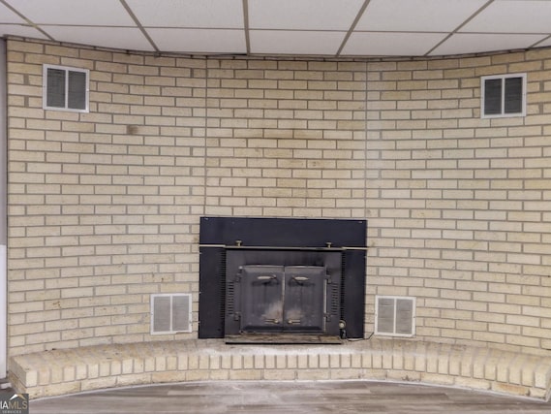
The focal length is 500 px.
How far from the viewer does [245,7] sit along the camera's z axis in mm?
2825

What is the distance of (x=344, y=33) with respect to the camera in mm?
3251

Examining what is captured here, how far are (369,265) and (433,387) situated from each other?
3.20 ft

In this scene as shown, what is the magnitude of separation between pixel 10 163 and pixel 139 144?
884 mm

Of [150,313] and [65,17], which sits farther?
[150,313]

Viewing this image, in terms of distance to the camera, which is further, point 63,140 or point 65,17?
point 63,140

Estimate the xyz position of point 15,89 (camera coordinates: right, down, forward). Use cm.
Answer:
(-179, -81, 342)

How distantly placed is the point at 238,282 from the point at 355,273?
91 cm

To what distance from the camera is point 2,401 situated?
2.95 metres

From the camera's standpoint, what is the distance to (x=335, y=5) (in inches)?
110

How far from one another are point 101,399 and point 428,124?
3.01 meters

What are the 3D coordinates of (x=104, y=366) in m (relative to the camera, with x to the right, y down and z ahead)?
(-1.15, 1.07, 3.33)

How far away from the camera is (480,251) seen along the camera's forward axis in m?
3.70

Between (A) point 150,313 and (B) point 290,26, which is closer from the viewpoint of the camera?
(B) point 290,26

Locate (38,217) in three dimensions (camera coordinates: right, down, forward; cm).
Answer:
(-167, 8, 350)

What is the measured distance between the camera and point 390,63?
12.6ft

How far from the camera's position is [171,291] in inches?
151

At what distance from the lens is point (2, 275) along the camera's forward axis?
11.2 ft

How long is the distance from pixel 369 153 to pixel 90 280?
7.57 feet

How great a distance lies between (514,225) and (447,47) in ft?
4.51

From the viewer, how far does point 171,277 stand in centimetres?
383
